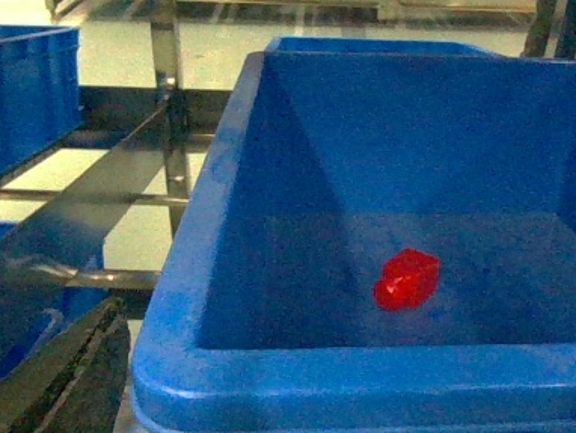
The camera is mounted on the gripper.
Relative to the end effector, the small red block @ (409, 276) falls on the right.
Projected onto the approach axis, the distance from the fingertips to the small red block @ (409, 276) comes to 30.8 cm.
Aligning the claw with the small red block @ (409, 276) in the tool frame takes 5.8 cm to the right and 24.0 cm down.
